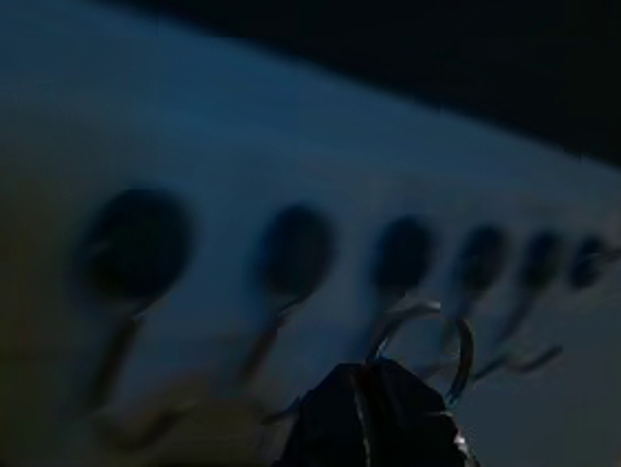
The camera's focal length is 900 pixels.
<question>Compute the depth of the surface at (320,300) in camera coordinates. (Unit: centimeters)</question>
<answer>18.6 cm</answer>
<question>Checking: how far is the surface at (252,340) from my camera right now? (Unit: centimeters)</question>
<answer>17.0 cm</answer>
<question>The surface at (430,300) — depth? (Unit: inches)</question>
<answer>8.8 in</answer>
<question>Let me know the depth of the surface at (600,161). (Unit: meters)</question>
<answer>0.282 m</answer>
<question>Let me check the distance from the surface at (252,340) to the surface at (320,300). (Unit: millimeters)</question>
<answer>21 mm</answer>
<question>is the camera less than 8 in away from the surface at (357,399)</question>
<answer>yes</answer>
